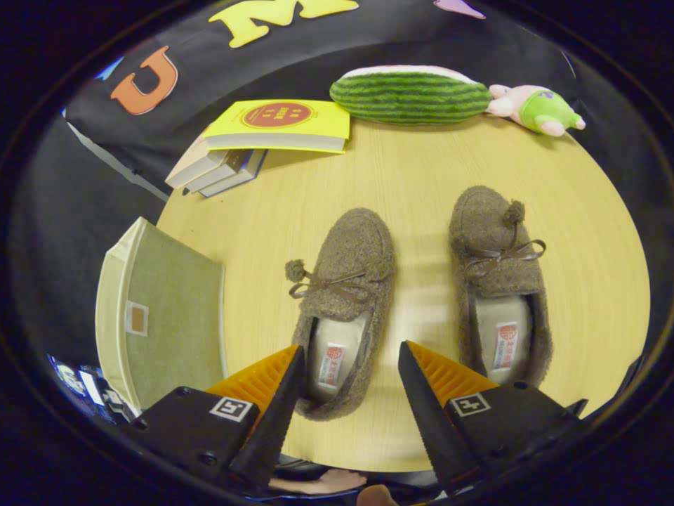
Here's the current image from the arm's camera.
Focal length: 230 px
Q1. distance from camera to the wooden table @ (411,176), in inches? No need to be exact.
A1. 12 inches

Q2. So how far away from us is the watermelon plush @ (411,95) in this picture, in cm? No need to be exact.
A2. 26 centimeters

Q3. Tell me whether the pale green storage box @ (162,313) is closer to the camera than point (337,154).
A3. yes

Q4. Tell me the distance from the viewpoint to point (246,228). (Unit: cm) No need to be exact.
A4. 37 centimeters

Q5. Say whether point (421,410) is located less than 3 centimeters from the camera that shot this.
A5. no

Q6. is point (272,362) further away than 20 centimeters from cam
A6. no

